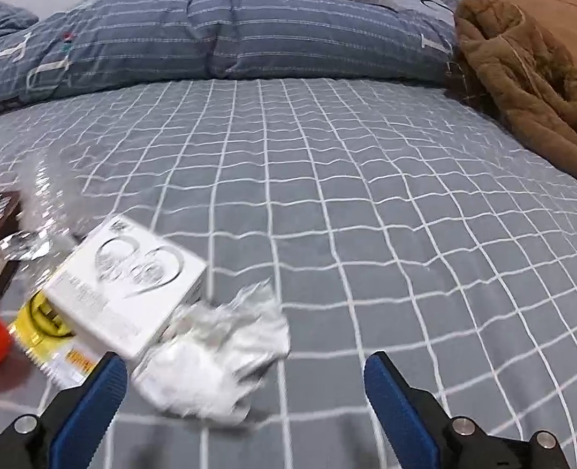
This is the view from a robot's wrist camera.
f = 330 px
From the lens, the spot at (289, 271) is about 232 mm away.
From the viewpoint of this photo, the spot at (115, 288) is 153 mm away.
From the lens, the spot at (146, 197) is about 290 mm away.
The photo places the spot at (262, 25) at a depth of 611 mm.
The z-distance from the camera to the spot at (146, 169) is 335 mm.
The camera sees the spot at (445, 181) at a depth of 343 mm.
